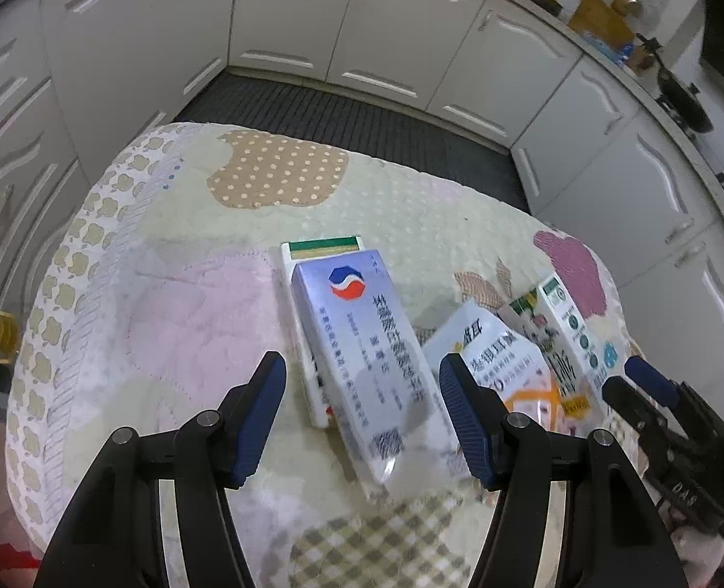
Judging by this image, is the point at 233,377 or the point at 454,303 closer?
the point at 233,377

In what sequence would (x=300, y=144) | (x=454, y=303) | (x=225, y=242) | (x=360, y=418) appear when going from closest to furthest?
(x=360, y=418) < (x=225, y=242) < (x=454, y=303) < (x=300, y=144)

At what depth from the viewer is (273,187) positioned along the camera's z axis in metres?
0.22

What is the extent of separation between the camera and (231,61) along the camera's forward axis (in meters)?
0.97

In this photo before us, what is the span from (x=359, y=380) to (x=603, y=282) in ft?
1.17

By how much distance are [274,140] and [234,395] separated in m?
0.23

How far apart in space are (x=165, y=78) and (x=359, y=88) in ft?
2.61

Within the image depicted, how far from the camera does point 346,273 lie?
0.15 meters

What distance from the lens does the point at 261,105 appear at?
3.243 feet

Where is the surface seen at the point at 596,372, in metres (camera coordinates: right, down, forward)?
(0.169, 0.058, 0.172)

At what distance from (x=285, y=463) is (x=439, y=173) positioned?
1.14 meters

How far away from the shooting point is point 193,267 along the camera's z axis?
17.8 cm

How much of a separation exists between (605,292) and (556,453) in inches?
13.48

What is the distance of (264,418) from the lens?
90 millimetres

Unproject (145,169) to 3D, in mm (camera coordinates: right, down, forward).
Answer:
(-178, -101, 194)

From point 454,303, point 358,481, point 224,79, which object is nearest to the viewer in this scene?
point 358,481

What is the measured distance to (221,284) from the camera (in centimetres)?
18.0

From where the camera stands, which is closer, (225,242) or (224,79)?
(225,242)

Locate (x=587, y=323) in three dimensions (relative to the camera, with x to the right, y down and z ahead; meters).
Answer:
(0.237, 0.033, 0.263)

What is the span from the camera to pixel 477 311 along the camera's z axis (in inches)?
7.81

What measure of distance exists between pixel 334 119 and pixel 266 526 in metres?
1.23

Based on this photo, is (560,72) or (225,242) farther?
(560,72)

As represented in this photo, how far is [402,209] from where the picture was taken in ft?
0.81
